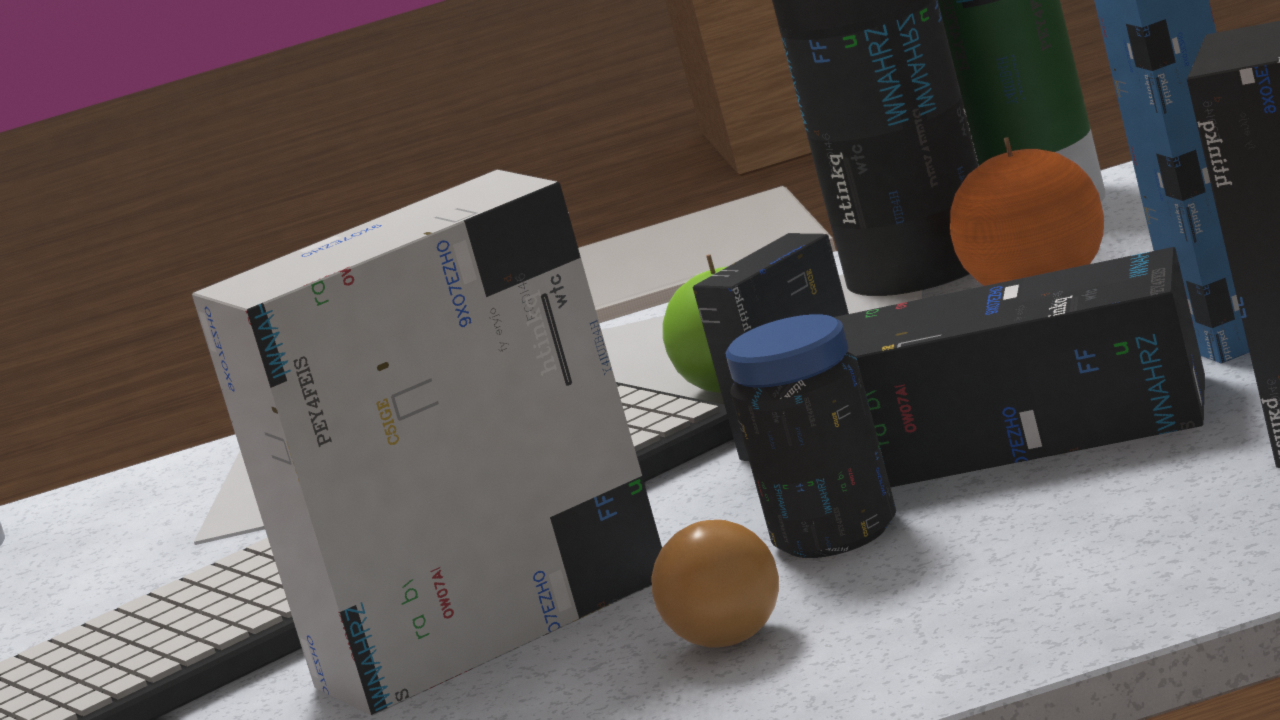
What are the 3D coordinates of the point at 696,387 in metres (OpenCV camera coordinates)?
(0.030, 0.015, 2.142)

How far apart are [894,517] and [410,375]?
0.25m

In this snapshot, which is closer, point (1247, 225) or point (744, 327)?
point (1247, 225)

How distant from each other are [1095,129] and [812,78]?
2.73m

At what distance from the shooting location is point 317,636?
6.027 feet

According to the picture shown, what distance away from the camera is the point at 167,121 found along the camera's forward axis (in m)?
6.33

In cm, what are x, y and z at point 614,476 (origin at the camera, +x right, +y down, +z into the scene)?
(-1.2, 5.4, 186.1)

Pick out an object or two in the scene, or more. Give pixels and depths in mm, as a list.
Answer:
- ball (715, 583): 1750 mm

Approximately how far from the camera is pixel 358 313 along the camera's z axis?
1784 mm

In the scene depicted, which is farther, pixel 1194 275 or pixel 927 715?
pixel 1194 275

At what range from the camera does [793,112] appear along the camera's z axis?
5083mm

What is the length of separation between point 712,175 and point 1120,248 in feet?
9.72

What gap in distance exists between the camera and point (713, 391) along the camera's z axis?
210.6 centimetres

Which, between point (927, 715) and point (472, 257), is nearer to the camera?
point (927, 715)

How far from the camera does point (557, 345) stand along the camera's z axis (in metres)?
1.84

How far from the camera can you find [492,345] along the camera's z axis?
5.971ft

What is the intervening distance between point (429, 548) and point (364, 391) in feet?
0.27

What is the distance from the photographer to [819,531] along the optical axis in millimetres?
1845
